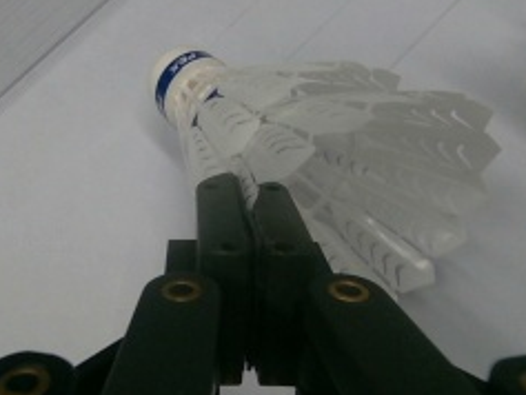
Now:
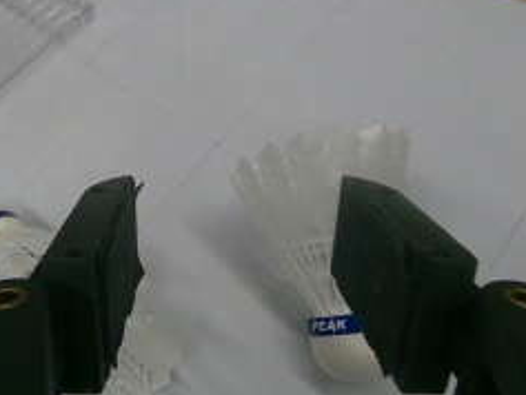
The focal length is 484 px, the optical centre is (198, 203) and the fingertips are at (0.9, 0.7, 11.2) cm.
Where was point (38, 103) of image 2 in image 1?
out of view
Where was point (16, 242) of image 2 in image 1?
[222, 89]
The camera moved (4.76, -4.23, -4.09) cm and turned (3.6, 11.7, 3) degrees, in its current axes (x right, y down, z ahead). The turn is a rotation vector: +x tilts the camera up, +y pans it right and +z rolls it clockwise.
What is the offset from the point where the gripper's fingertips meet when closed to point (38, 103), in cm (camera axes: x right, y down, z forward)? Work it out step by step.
In image 1: out of view, so can't triangulate
Estimated depth: about 24.9 cm
Right of the camera = (x - centre x) * depth / focal length = (38 - 198) * 24.9 / 484 = -8.2 cm
Down from the camera = (y - centre y) * depth / focal length = (103 - 203) * 24.9 / 484 = -5.1 cm
Offset = (right, down, depth) - fingertips = (-8.2, -5.1, 24.9) - (0.9, 0.7, 11.2) = (-9.1, -5.8, 13.7) cm
Between the fingers? no
